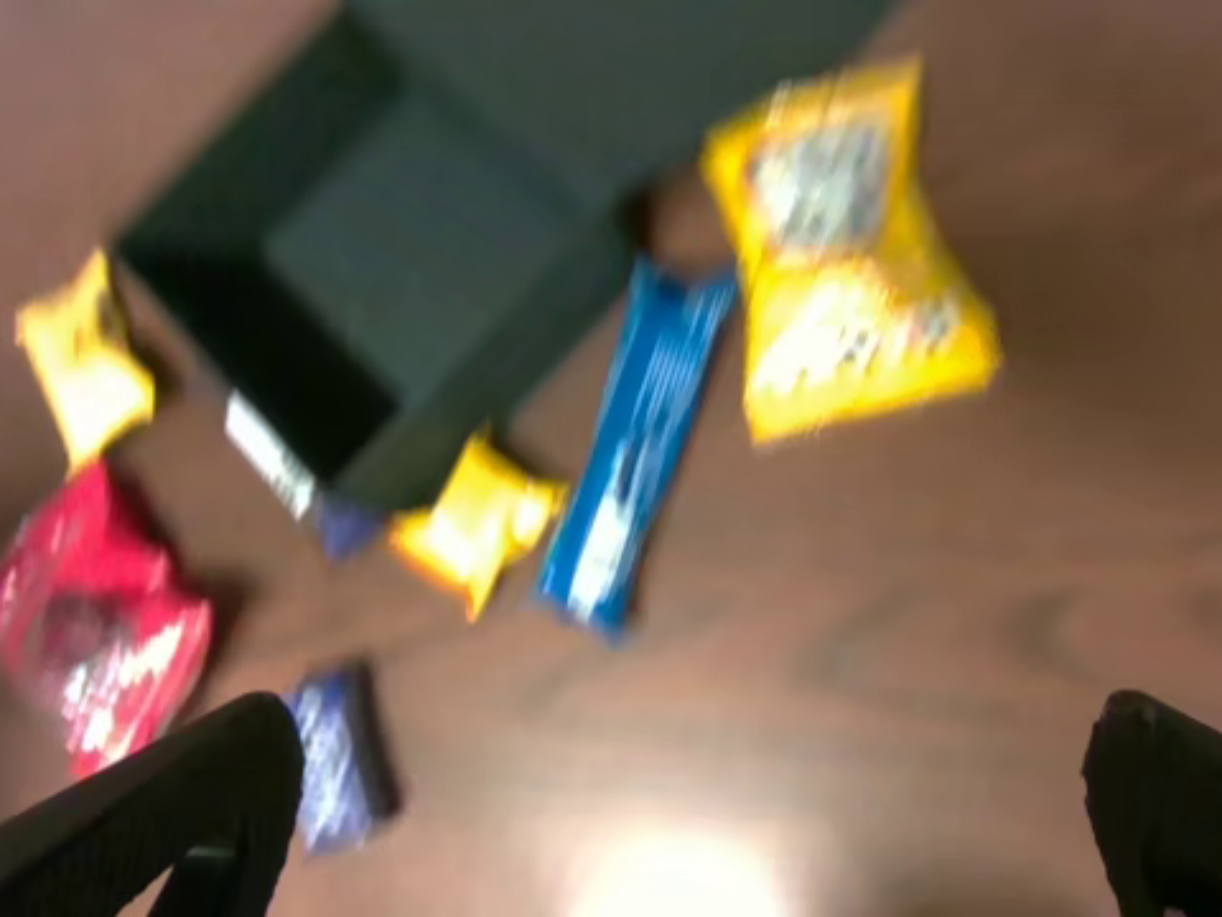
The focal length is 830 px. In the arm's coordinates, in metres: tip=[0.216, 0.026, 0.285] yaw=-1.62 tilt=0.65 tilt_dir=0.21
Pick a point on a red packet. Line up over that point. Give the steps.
Red packet: at (87, 620)
Spot straight below the gripper: (812, 654)
Offset right in the picture ≈ -0.364 m
Offset up in the picture ≈ 0.014 m
Picture right, in the arm's axes = (cos(yaw), sin(yaw)) = (cos(-1.62), sin(-1.62)) = (-0.049, -0.999)
Picture up, in the arm's axes = (-sin(yaw), cos(yaw)) = (0.999, -0.049)
Move = offset right × picture right + offset up × picture up = -0.364 × (-0.049, -0.999) + 0.014 × (0.999, -0.049) = (0.032, 0.363) m
New position = tip + move = (0.216, 0.026) + (0.032, 0.363) = (0.248, 0.389) m
Length of the move = √(0.032² + 0.363²) = 0.364 m
Already lined up (within 0.02 m)? 0.364 ≥ 0.02, so no
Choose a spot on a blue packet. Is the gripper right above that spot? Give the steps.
Blue packet: at (675, 314)
Spot straight below the gripper: (812, 654)
Offset right in the picture ≈ -0.058 m
Offset up in the picture ≈ 0.157 m
Picture right, in the arm's axes = (cos(yaw), sin(yaw)) = (cos(-1.62), sin(-1.62)) = (-0.049, -0.999)
Picture up, in the arm's axes = (-sin(yaw), cos(yaw)) = (0.999, -0.049)
Move = offset right × picture right + offset up × picture up = -0.058 × (-0.049, -0.999) + 0.157 × (0.999, -0.049) = (0.160, 0.050) m
New position = tip + move = (0.216, 0.026) + (0.160, 0.050) = (0.376, 0.076) m
Length of the move = √(0.160² + 0.050²) = 0.168 m
Lined up (within 0.02 m)? 0.168 ≥ 0.02, so no
